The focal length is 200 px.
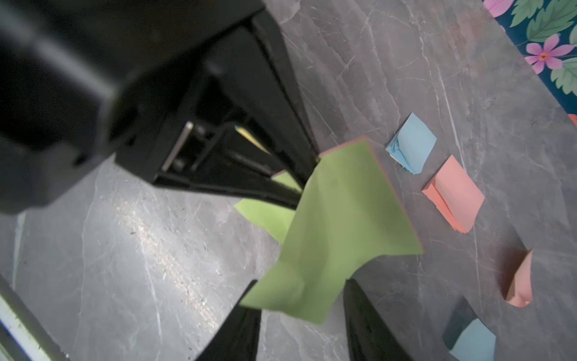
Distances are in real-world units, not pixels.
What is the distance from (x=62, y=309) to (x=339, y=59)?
378 millimetres

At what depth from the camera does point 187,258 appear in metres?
0.201

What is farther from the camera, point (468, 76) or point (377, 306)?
point (468, 76)

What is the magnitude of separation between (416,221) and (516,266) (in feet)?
0.553

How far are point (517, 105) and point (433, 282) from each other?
12.55 inches

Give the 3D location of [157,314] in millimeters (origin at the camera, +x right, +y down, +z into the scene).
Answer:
(-131, 121, 188)

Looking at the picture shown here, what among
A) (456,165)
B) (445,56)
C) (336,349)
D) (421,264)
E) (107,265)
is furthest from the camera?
(445,56)

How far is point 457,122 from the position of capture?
0.995 ft

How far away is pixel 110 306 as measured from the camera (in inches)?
7.18

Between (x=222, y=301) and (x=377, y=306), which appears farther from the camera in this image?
(x=377, y=306)

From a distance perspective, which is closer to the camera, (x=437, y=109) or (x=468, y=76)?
(x=437, y=109)

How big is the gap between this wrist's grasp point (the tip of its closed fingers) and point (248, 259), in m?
0.132

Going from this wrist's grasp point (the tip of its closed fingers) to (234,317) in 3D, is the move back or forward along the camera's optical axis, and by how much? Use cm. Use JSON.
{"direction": "back", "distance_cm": 2.4}

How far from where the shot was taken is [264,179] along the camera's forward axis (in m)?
0.095

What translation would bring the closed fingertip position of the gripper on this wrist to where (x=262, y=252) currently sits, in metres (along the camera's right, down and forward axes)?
(-0.038, 0.026, 0.121)

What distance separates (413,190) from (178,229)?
0.930ft

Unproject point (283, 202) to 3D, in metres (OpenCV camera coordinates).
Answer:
(-0.007, 0.012, 0.099)

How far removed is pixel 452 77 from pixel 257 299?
39.7cm

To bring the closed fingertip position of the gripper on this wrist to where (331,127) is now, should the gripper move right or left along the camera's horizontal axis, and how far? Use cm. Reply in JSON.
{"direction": "right", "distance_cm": 4.2}

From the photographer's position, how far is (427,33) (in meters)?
0.318

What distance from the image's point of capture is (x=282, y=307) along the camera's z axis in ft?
0.275

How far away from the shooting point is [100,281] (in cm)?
18.3

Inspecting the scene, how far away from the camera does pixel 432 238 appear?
0.864 ft

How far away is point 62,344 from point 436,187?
41.0cm

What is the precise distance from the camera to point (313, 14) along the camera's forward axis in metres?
0.278

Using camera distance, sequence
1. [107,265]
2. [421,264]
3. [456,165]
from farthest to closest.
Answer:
[456,165], [421,264], [107,265]

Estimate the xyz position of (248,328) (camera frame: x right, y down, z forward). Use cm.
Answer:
(-1.8, 5.2, 7.4)
